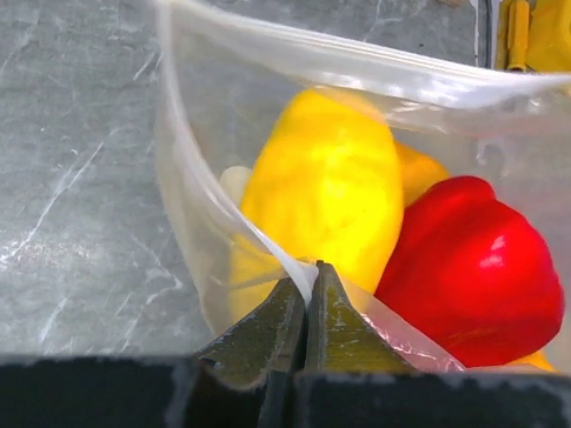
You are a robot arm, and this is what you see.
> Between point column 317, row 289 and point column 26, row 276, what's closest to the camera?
Point column 317, row 289
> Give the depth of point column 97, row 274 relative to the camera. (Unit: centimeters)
32.0 centimetres
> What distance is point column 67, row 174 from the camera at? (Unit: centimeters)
32.4 centimetres
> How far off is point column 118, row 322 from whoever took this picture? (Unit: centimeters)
32.0 centimetres
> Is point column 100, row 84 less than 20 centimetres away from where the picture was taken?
Nope
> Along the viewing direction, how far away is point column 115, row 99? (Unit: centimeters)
34.2 centimetres
